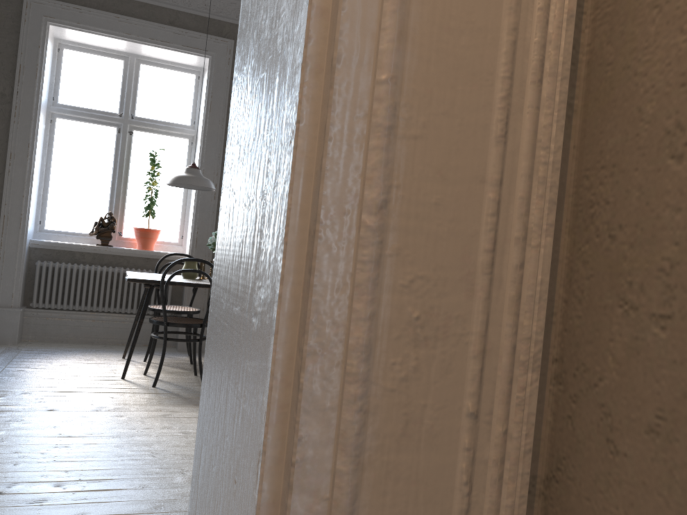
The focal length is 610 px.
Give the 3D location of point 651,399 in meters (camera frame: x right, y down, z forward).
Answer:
(0.22, 0.10, 0.43)

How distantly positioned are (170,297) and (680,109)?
5.80 meters

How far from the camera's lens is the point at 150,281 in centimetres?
445

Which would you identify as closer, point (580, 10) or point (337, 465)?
point (337, 465)

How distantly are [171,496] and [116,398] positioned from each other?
5.21ft

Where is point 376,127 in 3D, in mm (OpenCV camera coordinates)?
(23, -92, 435)

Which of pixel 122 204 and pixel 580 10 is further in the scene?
pixel 122 204

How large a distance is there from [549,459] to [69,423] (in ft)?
10.8

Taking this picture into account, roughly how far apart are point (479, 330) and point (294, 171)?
18 centimetres

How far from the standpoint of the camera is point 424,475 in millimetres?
459

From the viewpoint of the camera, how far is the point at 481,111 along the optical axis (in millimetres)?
465

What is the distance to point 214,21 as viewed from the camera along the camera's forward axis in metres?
5.84

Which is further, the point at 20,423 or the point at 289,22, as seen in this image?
the point at 20,423

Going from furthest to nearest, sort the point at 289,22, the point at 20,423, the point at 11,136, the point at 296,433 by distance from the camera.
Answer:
the point at 11,136 → the point at 20,423 → the point at 289,22 → the point at 296,433

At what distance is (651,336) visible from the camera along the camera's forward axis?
17.2 inches

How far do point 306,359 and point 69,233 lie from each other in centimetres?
600

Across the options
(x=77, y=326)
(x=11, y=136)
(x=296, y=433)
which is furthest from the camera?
(x=77, y=326)

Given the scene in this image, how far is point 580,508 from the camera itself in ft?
1.60

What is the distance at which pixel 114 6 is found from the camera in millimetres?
5554

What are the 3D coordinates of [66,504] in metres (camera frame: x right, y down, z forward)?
(-1.03, 0.92, 2.33)

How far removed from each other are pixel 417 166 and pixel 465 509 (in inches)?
10.4

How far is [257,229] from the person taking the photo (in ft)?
1.79

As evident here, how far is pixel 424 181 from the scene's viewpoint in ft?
1.48
